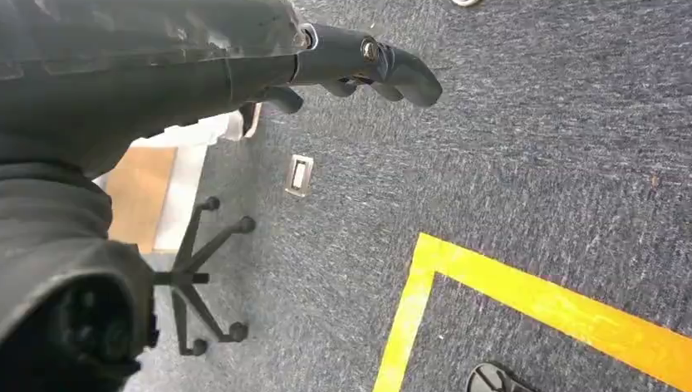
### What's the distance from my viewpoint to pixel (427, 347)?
~650 mm.

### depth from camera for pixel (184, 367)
~1450 mm.

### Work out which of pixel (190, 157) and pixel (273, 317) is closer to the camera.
Pixel (273, 317).

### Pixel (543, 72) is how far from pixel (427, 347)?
~502 mm.

